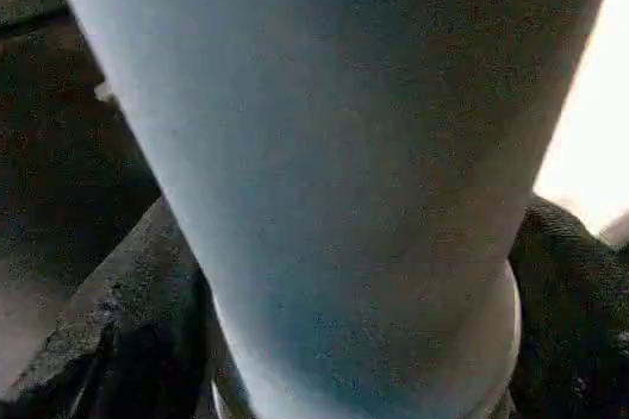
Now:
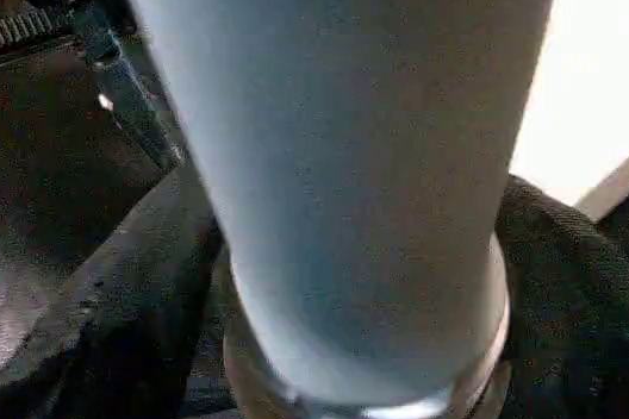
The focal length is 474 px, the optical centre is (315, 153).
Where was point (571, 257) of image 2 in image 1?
on the gripper
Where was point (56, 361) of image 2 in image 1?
on the gripper
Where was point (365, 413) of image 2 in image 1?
out of view
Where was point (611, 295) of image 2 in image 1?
on the gripper
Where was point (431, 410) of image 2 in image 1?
out of view
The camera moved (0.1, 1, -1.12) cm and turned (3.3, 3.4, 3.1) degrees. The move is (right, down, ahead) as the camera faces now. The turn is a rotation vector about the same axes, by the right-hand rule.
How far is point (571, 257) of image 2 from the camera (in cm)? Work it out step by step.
Match in image 1: it moves with the camera, so can't triangulate
Depth by eye ≈ 7.2 cm
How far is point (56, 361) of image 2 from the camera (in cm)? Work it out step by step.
Match in image 1: it moves with the camera, so can't triangulate
Depth by eye ≈ 5.5 cm
